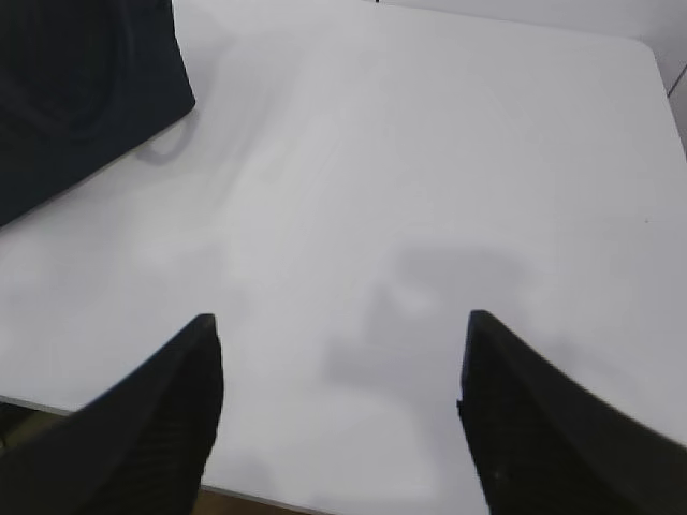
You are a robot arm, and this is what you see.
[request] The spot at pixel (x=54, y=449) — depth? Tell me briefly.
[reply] Somewhere near 6.9 cm.
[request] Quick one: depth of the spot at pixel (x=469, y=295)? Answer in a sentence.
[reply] The spot at pixel (x=469, y=295) sits about 42.0 cm away.
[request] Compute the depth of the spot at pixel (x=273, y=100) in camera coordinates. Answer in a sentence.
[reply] That's 55.6 cm.
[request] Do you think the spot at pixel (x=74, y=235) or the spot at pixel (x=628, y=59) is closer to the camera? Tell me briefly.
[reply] The spot at pixel (x=74, y=235), I think.
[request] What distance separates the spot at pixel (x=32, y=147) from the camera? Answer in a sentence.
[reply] The depth is 41.1 cm.
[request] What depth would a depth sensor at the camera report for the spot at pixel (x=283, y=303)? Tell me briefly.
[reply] 40.8 cm, roughly.
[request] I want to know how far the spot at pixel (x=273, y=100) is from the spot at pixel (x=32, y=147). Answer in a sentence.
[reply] That's roughly 23.2 cm.
